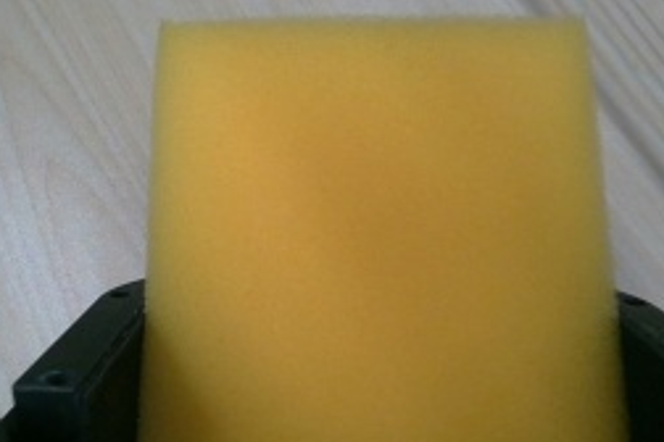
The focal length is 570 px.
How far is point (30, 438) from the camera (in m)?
0.065
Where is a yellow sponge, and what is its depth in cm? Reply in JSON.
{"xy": [383, 435], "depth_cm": 7.9}
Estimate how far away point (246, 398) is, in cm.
8.1
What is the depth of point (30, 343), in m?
0.156
